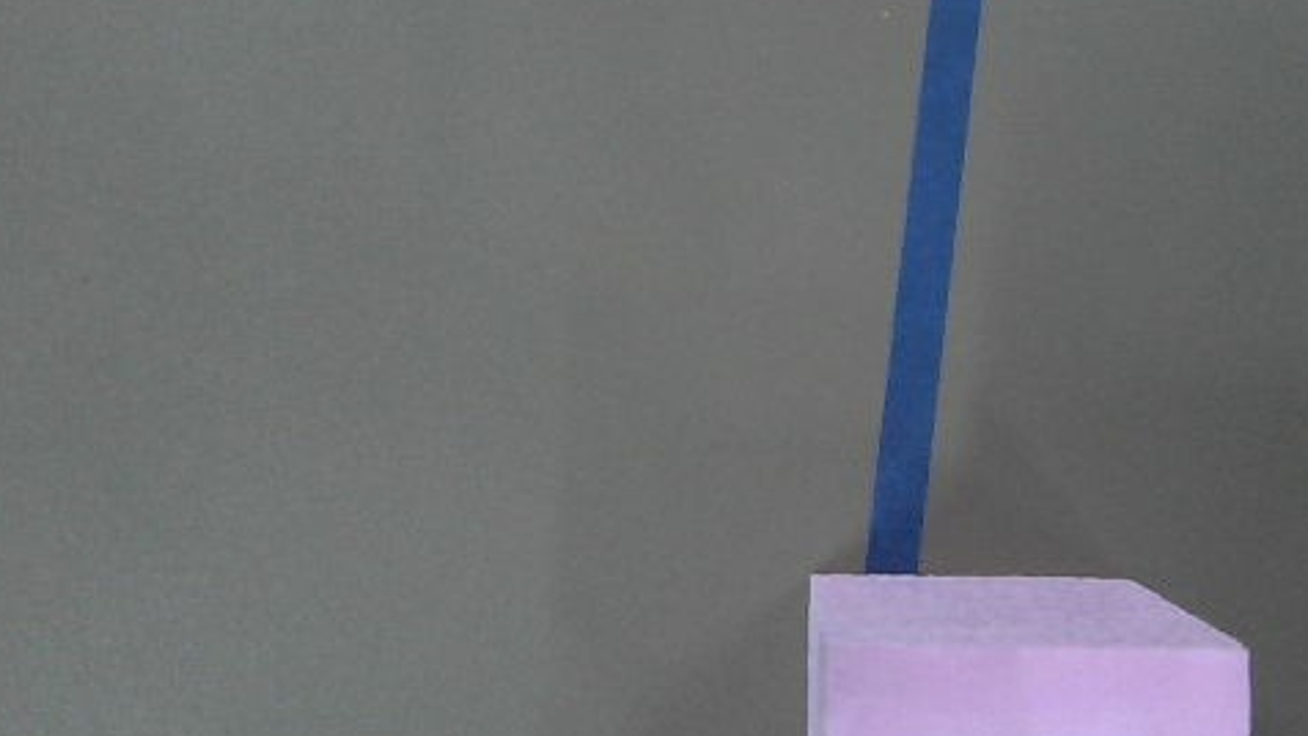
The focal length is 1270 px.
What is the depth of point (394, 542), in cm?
23.4
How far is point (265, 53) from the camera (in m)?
0.241
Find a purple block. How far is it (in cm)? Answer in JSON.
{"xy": [1015, 731], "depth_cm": 17.3}
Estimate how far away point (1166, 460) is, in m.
0.243
